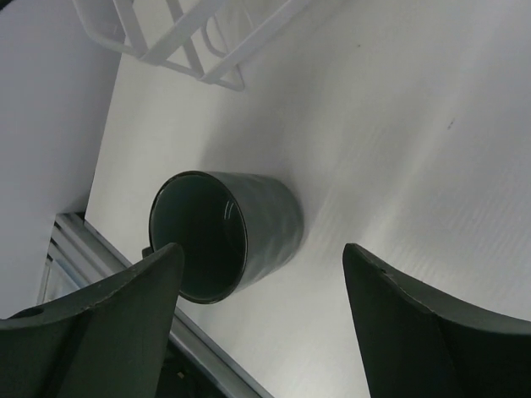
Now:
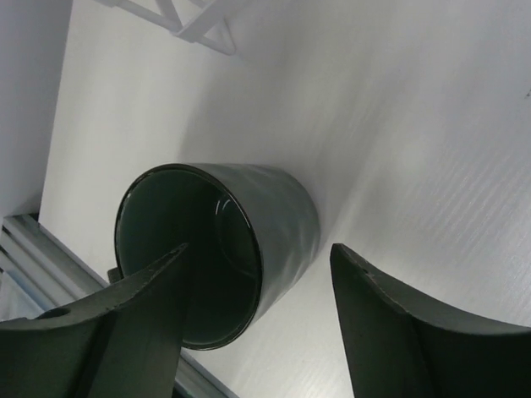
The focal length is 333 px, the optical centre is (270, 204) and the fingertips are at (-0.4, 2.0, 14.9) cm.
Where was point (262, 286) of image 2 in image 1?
[247, 260]
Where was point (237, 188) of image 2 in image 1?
[236, 190]
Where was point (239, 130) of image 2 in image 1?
[245, 148]
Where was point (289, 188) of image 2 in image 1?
[278, 191]
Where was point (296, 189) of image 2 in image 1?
[283, 192]
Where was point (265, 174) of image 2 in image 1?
[260, 182]
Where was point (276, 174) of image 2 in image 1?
[269, 181]
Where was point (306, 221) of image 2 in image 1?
[289, 215]
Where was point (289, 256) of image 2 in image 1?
[271, 240]
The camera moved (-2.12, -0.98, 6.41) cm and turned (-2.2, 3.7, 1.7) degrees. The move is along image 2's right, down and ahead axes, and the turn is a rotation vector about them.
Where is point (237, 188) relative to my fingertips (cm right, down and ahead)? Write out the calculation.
In image 1: (236, 190)
Lens distortion: small
With the camera's turn undone = (236, 190) rotated by (2.2, -3.7, -1.7) degrees = (213, 178)
Disparity in x = 213 - 237 = -24 px
Pixels from centre = 213 - 270 = -57 px
Depth = (focal length * move right - pixels from centre * move ahead) / disparity = (333 * (-2.12) - (-57) * 6.41) / (-24) = (-705.96 - (-365.37)) / (-24) = -340.59 / (-24) = 14.2 cm
Right of the camera = (x - centre x) * depth / focal length = (237 - 270) * 14.2 / 333 = -1.4 cm
Down from the camera = (y - centre y) * depth / focal length = (188 - 204) * 14.2 / 333 = -0.7 cm
From the fingertips = (right, down, depth) - fingertips = (-1.4, -0.7, 14.2) - (-0.4, 2.0, 14.9) = (-1.0, -2.7, -0.7) cm
Would closing now pinch that exact spot? no
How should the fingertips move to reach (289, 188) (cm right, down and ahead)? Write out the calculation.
In image 1: (278, 191)
Lens distortion: small
With the camera's turn undone = (278, 191) rotated by (2.2, -3.7, -1.7) degrees = (256, 178)
Disparity in x = 256 - 289 = -33 px
Pixels from centre = 256 - 270 = -14 px
Depth = (focal length * move right - pixels from centre * move ahead) / disparity = (333 * (-2.12) - (-14) * 6.41) / (-33) = (-705.96 - (-89.74)) / (-33) = -616.22 / (-33) = 18.7 cm
Right of the camera = (x - centre x) * depth / focal length = (289 - 270) * 18.7 / 333 = 1.1 cm
Down from the camera = (y - centre y) * depth / focal length = (188 - 204) * 18.7 / 333 = -0.9 cm
From the fingertips = (right, down, depth) - fingertips = (1.1, -0.9, 18.7) - (-0.4, 2.0, 14.9) = (1.5, -2.9, 3.8) cm
Would closing now pinch that exact spot? no
